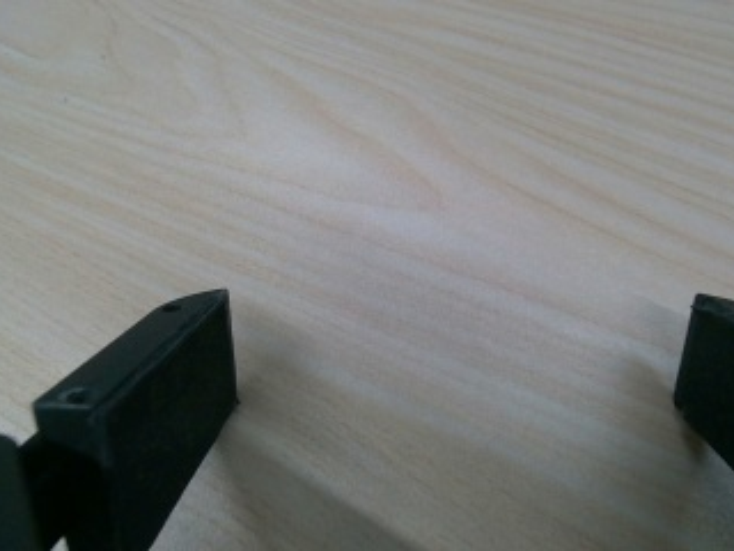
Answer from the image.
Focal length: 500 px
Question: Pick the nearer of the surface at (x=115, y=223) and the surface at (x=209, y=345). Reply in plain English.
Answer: Depth-wise, of the surface at (x=115, y=223) and the surface at (x=209, y=345), the nearer is the surface at (x=209, y=345).

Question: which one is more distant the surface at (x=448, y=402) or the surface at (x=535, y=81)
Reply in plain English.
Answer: Measured from the camera, the farther of the surface at (x=448, y=402) and the surface at (x=535, y=81) is the surface at (x=535, y=81).

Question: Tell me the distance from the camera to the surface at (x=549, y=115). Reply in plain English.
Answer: The camera sees the surface at (x=549, y=115) at a depth of 13.1 cm.

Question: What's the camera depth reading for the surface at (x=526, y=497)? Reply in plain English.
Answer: The estimated depth of the surface at (x=526, y=497) from the camera is 8.8 cm.

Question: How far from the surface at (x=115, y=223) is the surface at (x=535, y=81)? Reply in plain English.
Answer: The segment joining the surface at (x=535, y=81) and the surface at (x=115, y=223) has a length of 11.7 cm.

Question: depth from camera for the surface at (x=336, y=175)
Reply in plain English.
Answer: The camera is separated from the surface at (x=336, y=175) by 12.6 cm.

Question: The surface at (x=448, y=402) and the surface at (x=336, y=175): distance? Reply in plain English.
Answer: The 3D distance between the surface at (x=448, y=402) and the surface at (x=336, y=175) comes to 6.2 cm.

